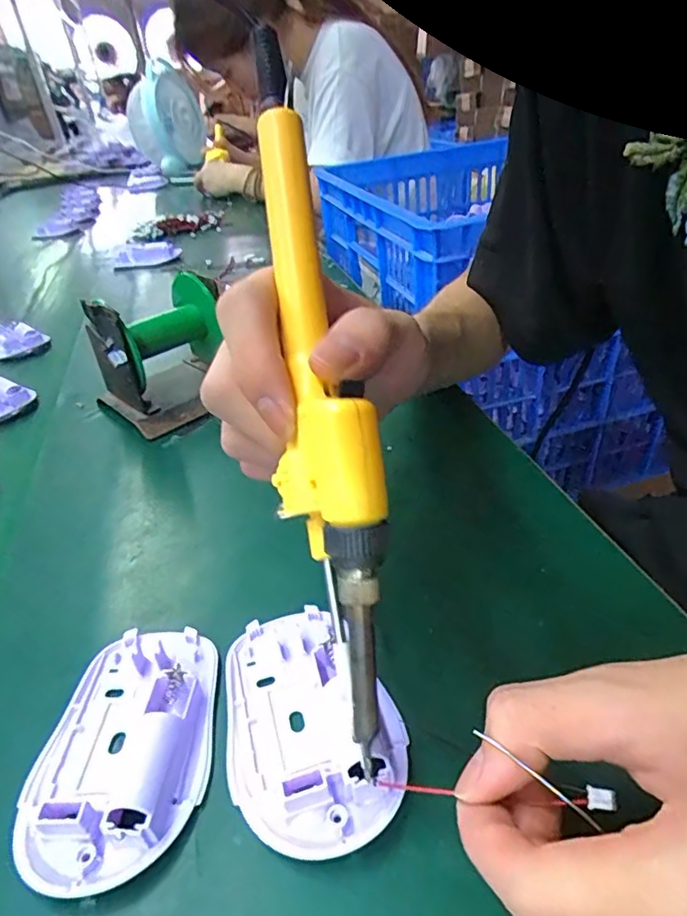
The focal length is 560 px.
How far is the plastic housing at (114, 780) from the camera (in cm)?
20.5
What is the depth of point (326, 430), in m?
0.17
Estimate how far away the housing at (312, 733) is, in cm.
20.9
